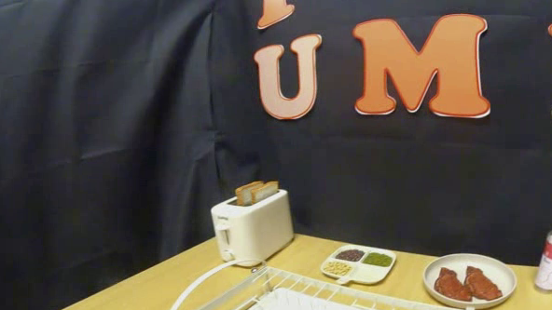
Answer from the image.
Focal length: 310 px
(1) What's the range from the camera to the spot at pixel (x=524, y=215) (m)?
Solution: 0.515 m
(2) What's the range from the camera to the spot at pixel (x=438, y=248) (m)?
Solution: 0.678 m
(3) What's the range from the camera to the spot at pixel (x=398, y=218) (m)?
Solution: 0.753 m
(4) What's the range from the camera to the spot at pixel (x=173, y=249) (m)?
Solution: 1.140 m
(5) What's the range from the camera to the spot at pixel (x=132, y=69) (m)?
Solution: 1.040 m
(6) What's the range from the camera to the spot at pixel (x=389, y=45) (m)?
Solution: 0.704 m
